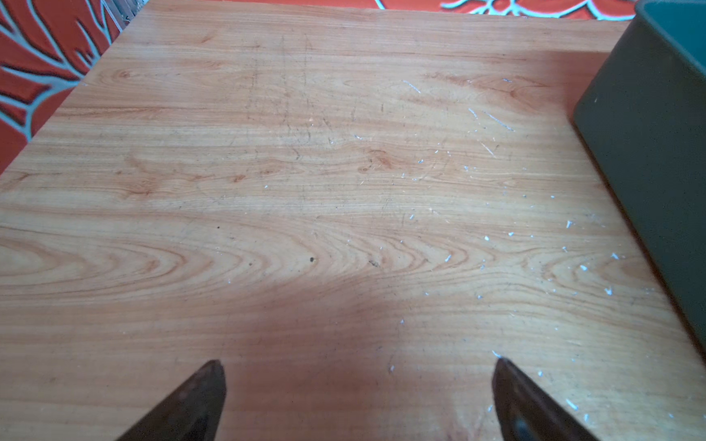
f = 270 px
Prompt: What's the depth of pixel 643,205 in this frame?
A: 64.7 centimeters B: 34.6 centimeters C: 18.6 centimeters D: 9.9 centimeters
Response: C

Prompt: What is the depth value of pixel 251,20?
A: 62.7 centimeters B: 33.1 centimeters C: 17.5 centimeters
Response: B

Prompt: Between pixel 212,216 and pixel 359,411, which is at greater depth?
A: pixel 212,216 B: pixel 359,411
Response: A

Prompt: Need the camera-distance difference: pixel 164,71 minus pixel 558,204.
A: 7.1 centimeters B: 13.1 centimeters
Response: A

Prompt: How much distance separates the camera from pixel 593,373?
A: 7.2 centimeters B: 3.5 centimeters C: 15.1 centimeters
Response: C

